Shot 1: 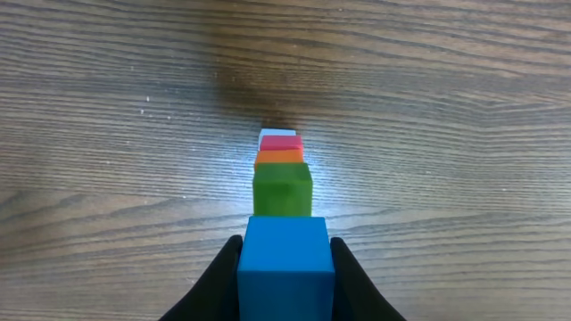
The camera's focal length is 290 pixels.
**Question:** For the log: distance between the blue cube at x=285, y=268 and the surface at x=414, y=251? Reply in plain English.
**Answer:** Between the blue cube at x=285, y=268 and the surface at x=414, y=251, the distance is 21.8 cm.

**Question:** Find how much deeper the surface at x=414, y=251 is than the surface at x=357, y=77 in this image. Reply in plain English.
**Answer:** Subtracting the depth of the surface at x=357, y=77 from that of the surface at x=414, y=251 gives 4.2 cm.

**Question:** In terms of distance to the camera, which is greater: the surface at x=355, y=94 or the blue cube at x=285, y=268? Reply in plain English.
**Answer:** From the camera's viewpoint, the farther of the surface at x=355, y=94 and the blue cube at x=285, y=268 is the surface at x=355, y=94.

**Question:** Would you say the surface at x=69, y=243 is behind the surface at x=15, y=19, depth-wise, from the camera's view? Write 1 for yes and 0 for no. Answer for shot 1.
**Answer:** 1

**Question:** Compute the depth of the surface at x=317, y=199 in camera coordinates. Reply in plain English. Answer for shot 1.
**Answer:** The image puts the surface at x=317, y=199 at a depth of 23.9 cm.

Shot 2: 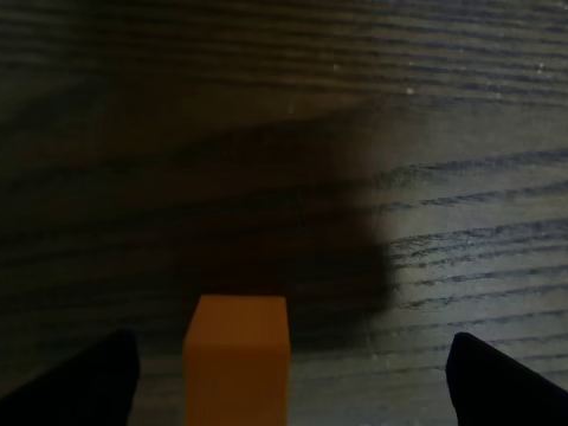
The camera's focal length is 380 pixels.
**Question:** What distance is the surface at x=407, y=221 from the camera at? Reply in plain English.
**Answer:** Relative to the camera, the surface at x=407, y=221 sits at a depth of 11.3 cm.

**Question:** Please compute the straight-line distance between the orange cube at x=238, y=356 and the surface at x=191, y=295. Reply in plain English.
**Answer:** The straight-line distance between the orange cube at x=238, y=356 and the surface at x=191, y=295 is 3.8 cm.

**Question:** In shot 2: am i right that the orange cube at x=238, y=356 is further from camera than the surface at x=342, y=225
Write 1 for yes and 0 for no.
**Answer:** 0

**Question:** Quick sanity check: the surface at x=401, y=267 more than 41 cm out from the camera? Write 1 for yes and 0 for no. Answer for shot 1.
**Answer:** 0

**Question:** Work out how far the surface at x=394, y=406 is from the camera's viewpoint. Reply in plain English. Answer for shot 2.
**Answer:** The image puts the surface at x=394, y=406 at a depth of 12.7 cm.

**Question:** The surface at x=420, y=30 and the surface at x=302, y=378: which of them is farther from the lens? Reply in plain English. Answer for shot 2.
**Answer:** As for the surface at x=420, y=30 and the surface at x=302, y=378, the farther away is the surface at x=302, y=378.

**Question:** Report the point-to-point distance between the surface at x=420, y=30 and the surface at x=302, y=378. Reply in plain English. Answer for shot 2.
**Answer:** The distance from the surface at x=420, y=30 to the surface at x=302, y=378 is 10.9 cm.

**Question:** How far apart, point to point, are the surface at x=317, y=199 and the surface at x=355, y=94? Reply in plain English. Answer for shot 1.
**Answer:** The distance of the surface at x=317, y=199 from the surface at x=355, y=94 is about 8.7 cm.

